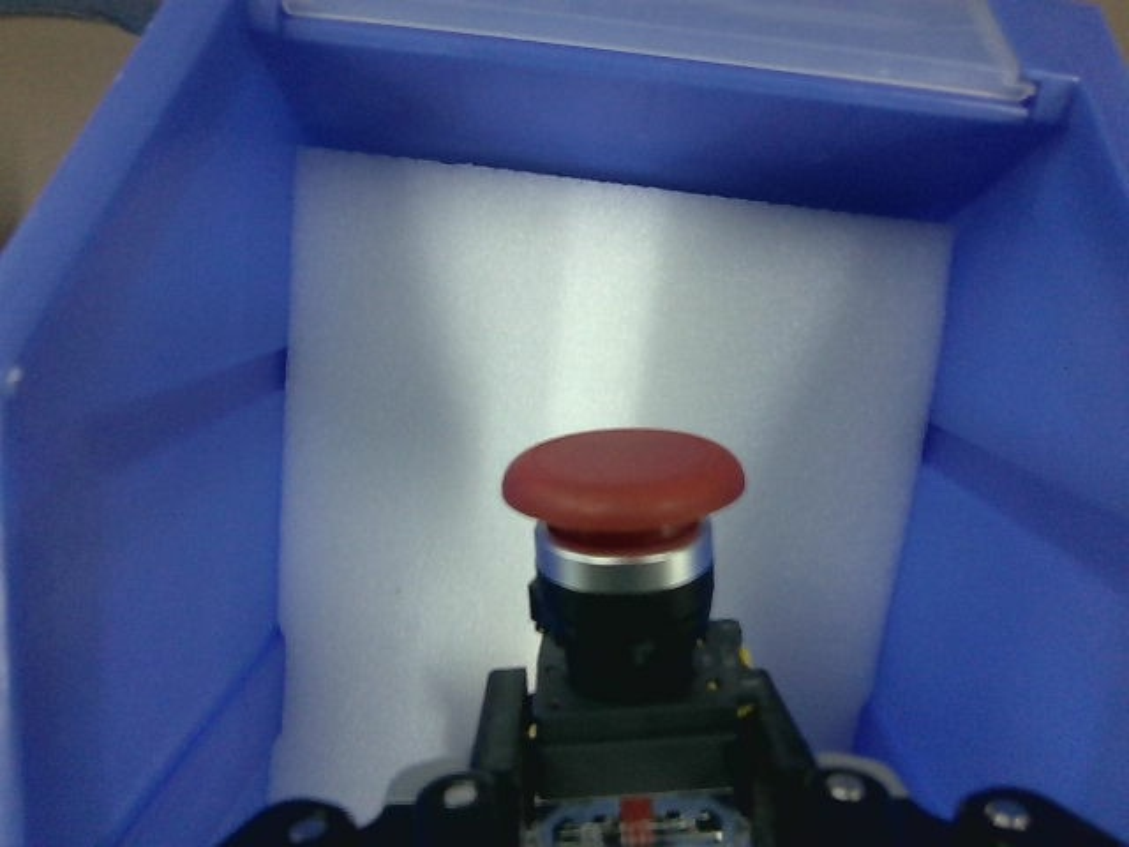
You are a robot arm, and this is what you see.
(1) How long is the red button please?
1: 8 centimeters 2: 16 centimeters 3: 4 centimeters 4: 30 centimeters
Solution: 3
